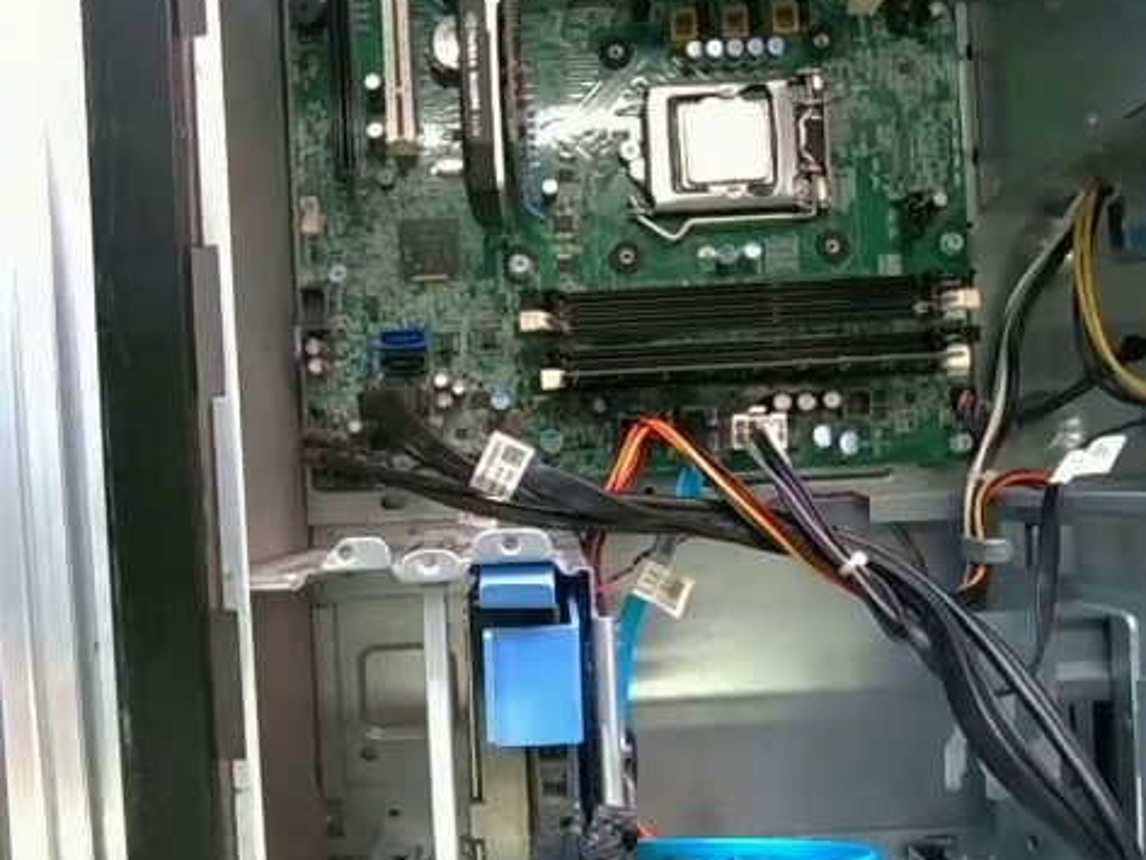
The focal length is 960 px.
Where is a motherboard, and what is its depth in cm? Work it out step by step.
Position in the image: (631, 161)
Opposite edges: (296, 191), (965, 191)
Span in the image = 965 − 296 = 669 px
True span ≈ 24.5 cm
Depth = focal length × true span ÷ span in the image = 960 × 24.5 ÷ 669 = 35.2 cm
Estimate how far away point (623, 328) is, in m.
0.34
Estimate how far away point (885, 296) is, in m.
0.34
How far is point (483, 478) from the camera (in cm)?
28.5
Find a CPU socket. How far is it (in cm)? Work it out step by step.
Position in the image: (732, 148)
Opposite edges: (642, 153), (823, 145)
Span in the image = √((823 − 642)² + (153 − 145)²) = 181 px
True span ≈ 6.6 cm
Depth = focal length × true span ÷ span in the image = 960 × 6.6 ÷ 181 = 35.0 cm
